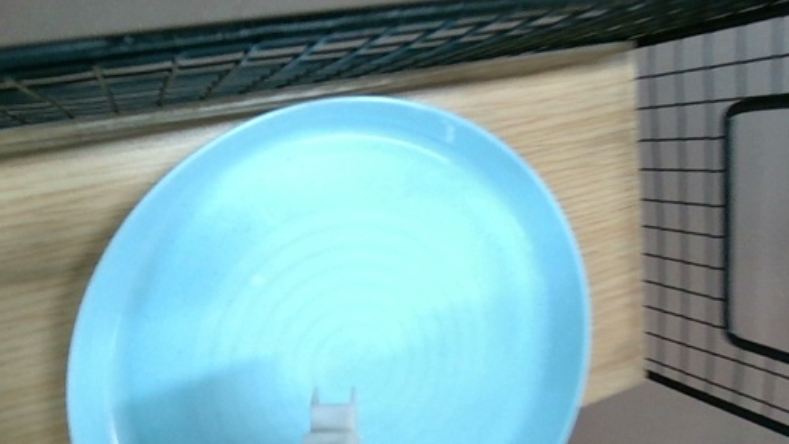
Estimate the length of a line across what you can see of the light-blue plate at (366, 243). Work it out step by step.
Actual span: about 18.7 cm
Opposite edges: (71, 350), (589, 311)
Span in pixels = sqrt((589 - 71)^2 + (350 - 311)^2) = 519 px
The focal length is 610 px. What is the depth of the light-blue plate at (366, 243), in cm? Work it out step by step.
Depth = focal length * actual span / span in pixels = 610 * 18.7 / 519 = 22.0 cm
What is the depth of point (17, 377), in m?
0.19
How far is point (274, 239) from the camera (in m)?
0.20
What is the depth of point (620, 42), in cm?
24.2
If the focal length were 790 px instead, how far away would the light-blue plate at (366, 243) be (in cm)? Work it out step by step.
Depth = focal length * actual span / span in pixels = 790 * 18.7 / 519 = 28.5 cm
